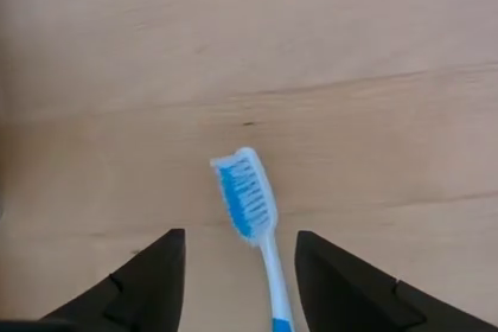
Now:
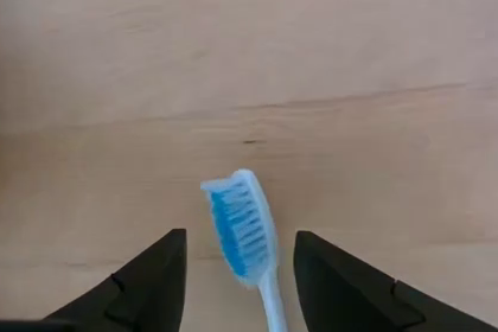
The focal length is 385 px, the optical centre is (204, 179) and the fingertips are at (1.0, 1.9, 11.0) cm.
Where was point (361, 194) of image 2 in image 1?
[346, 164]
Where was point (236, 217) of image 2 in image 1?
[241, 188]
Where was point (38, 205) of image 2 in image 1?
[63, 184]
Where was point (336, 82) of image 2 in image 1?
[321, 71]
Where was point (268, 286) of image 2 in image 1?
[268, 243]
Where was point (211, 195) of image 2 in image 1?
[220, 170]
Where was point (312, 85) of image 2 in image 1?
[301, 74]
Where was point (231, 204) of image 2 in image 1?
[237, 177]
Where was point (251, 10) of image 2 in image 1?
[247, 8]
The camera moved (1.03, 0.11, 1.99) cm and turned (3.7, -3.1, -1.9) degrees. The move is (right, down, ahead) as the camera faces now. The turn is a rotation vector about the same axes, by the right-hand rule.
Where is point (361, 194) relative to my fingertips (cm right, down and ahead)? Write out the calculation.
In image 1: (346, 164)
Lens distortion: small
Without the rotation = (346, 164) rotated by (-3.7, 3.1, 1.9) degrees = (370, 194)
Parallax in x = 370 − 361 = 9 px, too small to triangulate
Estimated depth ≈ 11.9 cm
Right of the camera = (x − centre x) × depth ÷ focal length = (361 − 204) × 11.9 ÷ 385 = 4.9 cm
Down from the camera = (y − centre y) × depth ÷ focal length = (194 − 179) × 11.9 ÷ 385 = 0.5 cm
From the fingertips = (right, down, depth) − fingertips = (4.9, 0.5, 11.9) − (1.0, 1.9, 11.0) = (3.9, -1.4, 0.9) cm
Between the fingers? maybe
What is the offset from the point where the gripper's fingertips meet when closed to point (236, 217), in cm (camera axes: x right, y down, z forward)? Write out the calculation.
In image 1: (241, 188)
Lens distortion: small
Without the rotation = (241, 188) rotated by (-3.7, 3.1, 1.9) degrees = (262, 215)
Parallax in x = 262 − 236 = 26 px
Pixels from centre = 262 − 204 = 58 px
Depth = (focal length × move right − pixels from centre × move ahead) ÷ parallax = (385 × 1.03 − 58 × 1.99) ÷ 26 = (396.55 − 115.42) ÷ 26 = 281.13 ÷ 26 = 10.8 cm
Right of the camera = (x − centre x) × depth ÷ focal length = (236 − 204) × 10.8 ÷ 385 = 0.9 cm
Down from the camera = (y − centre y) × depth ÷ focal length = (217 − 179) × 10.8 ÷ 385 = 1.1 cm
From the fingertips = (right, down, depth) − fingertips = (0.9, 1.1, 10.8) − (1.0, 1.9, 11.0) = (-0.1, -0.8, -0.2) cm
Between the fingers? yes
